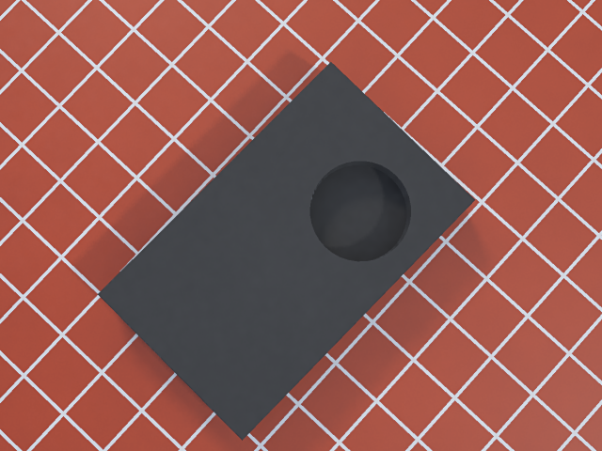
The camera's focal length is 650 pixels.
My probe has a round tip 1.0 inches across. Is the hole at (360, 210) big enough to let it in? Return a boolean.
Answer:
true
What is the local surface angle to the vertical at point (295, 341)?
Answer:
about 90 degrees
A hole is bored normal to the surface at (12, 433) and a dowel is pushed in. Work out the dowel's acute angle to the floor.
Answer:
about 90 degrees
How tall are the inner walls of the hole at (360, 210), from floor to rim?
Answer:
about 0.4 inches
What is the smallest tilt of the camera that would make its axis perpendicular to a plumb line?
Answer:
about 86 degrees
